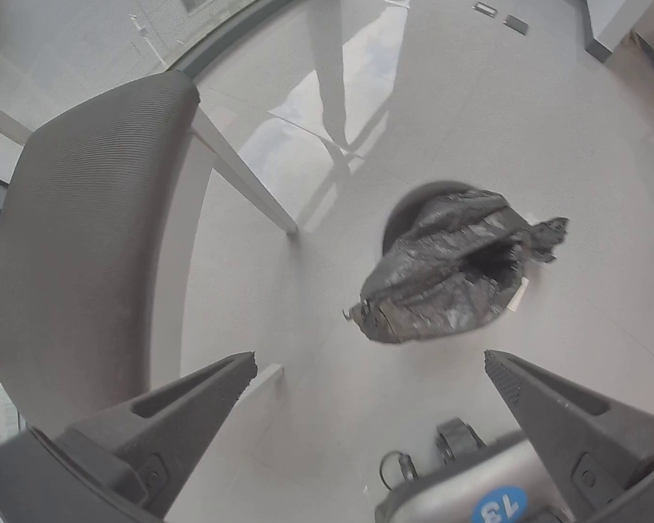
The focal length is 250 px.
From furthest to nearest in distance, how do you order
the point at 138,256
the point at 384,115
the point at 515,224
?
the point at 384,115
the point at 515,224
the point at 138,256

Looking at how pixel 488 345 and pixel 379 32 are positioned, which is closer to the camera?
pixel 488 345

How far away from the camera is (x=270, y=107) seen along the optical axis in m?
0.66

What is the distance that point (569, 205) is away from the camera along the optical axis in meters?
0.51

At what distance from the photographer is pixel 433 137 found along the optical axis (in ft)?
1.92

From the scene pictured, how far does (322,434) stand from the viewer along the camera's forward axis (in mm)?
520

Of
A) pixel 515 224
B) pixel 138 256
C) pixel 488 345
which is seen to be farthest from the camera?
pixel 488 345

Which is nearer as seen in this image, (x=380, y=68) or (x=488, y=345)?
(x=488, y=345)

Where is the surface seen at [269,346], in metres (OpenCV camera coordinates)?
(-0.134, 0.196, 0.562)

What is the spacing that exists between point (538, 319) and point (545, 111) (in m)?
0.70

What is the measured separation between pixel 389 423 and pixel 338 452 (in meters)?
0.14

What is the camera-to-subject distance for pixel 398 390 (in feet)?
1.69

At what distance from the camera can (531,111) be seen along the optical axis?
0.55 meters

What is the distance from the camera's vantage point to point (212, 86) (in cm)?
70.6

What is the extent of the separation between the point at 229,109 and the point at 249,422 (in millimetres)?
881

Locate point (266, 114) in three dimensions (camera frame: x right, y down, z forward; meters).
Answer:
(-0.190, -0.432, 0.657)

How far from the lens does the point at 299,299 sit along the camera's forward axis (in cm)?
56.9

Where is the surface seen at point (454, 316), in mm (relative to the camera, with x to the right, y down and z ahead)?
(167, 76, 301)

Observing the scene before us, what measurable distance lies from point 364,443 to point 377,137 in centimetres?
76.9

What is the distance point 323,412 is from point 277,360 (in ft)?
0.52

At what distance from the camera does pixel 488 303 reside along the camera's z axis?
0.963 ft

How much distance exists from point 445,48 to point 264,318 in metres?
1.06

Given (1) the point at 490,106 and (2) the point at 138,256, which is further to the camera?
(1) the point at 490,106
